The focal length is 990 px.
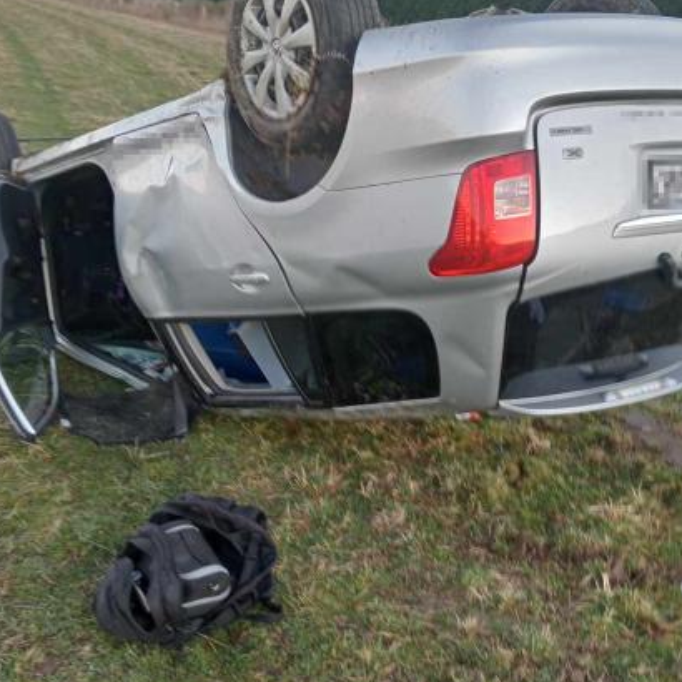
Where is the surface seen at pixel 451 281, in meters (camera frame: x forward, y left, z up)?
(2.66, -0.30, 0.16)

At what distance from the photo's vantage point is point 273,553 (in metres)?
2.72

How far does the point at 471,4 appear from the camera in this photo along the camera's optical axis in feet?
102

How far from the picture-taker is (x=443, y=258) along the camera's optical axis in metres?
2.64

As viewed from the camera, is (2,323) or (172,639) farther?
(2,323)

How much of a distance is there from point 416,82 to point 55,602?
1.69 meters

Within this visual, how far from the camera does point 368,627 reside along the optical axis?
2.65m

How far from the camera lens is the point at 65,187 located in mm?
4252

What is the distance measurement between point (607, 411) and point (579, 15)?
1.86 m

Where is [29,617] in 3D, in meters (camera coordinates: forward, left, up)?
(2.66, 0.82, -0.73)

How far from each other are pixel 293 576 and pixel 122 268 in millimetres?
1391

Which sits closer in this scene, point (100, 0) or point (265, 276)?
point (265, 276)

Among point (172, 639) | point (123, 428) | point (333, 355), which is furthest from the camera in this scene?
point (123, 428)

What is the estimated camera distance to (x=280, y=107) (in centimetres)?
298

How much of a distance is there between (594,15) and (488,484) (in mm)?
1562

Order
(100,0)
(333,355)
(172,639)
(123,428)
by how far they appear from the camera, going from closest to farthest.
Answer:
(172,639) < (333,355) < (123,428) < (100,0)

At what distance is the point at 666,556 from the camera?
301 cm

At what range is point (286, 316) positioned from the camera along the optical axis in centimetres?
314

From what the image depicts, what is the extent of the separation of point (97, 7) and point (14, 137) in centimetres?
3663

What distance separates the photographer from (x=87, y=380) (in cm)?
432

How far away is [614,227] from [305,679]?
4.70ft

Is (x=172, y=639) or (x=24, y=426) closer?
(x=172, y=639)

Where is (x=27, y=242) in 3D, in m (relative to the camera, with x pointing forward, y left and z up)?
(3.99, 1.23, 0.39)
